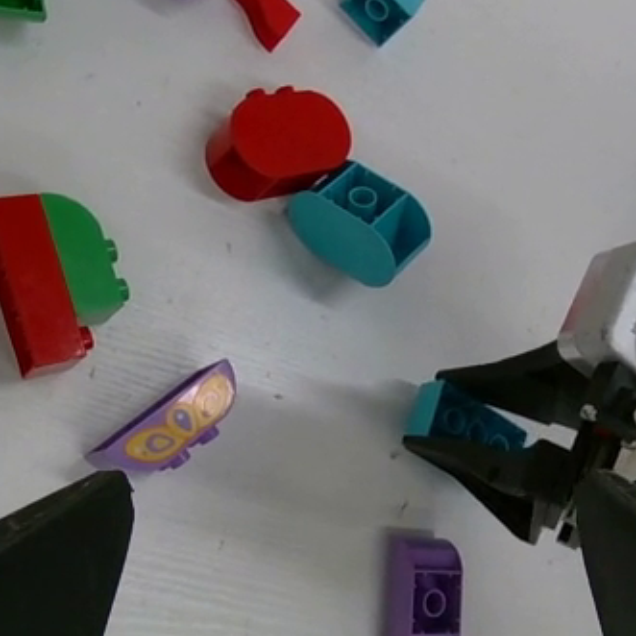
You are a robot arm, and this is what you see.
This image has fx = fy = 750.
Can you tell whether the red lego at pixel (285, 139) is broader than 19 mm? Answer yes or no.
yes
Which one's nearer, the small purple plastic brick at pixel (156, 440) or the red lego at pixel (285, 139)? Answer in a sentence.
For the small purple plastic brick at pixel (156, 440) versus the red lego at pixel (285, 139), closer to the camera is the small purple plastic brick.
Need to know how long the red lego at pixel (285, 139) is before moving on. Measure in mm. Answer in a sentence.
At its longest, the red lego at pixel (285, 139) measures roughly 68 mm.
